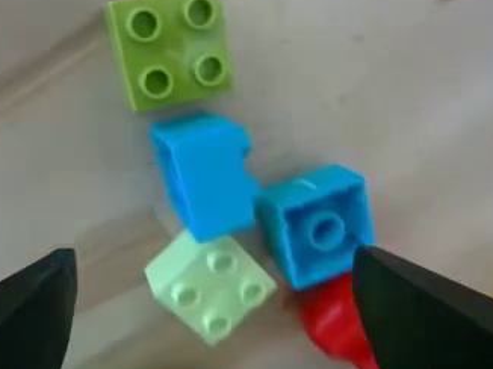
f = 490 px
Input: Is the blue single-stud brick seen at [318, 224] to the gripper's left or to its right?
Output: right
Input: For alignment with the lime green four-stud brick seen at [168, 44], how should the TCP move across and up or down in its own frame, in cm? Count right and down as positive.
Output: [-1.2, -4.4]
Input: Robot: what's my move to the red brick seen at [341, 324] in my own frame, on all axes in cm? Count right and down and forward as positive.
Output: [4.9, 5.3, 5.1]
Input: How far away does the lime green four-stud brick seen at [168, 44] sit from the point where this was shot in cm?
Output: 13.9
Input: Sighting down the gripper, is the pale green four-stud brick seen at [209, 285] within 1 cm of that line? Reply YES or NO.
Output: NO
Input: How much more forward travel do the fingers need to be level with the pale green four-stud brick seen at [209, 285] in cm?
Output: 4.6
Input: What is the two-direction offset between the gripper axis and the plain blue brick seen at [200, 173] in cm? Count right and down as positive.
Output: [-0.3, -1.0]
